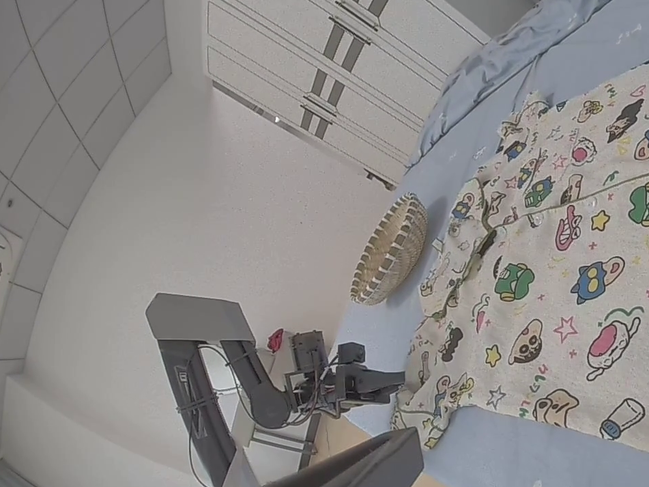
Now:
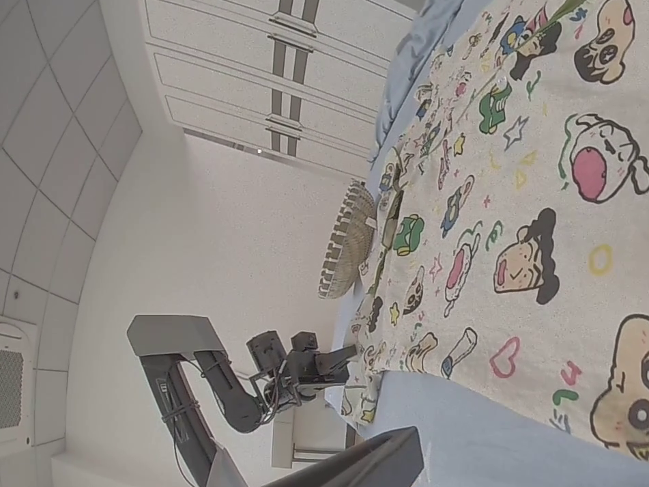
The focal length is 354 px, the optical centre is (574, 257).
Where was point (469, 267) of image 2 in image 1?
[627, 345]
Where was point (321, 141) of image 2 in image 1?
[354, 131]
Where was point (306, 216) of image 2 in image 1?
[319, 201]
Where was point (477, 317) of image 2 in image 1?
[642, 392]
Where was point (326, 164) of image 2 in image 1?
[353, 155]
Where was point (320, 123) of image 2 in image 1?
[357, 114]
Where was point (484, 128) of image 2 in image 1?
[635, 217]
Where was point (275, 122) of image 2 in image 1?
[311, 101]
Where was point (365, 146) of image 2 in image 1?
[400, 149]
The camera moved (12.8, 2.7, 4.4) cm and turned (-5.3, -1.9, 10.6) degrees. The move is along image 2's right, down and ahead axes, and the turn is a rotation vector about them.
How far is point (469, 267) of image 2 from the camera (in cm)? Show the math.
In image 1: (627, 345)
Lens distortion: small
Corrected for the turn = (627, 345) rotated by (5.3, 1.9, -10.6) degrees = (650, 299)
Disparity in x = 650 − 469 = 181 px
Pixels from centre = 650 − 574 = 76 px
Depth = (focal length × move right − pixels from centre × move ahead) / disparity = (354 × 12.8 − 76 × 4.4) / 181 = (4531.2 − 334.4) / 181 = 4196.8 / 181 = 23.2 cm
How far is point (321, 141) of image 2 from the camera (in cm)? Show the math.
In image 1: (354, 131)
Lens distortion: too large to triangulate
Estimated depth ≈ 189.9 cm
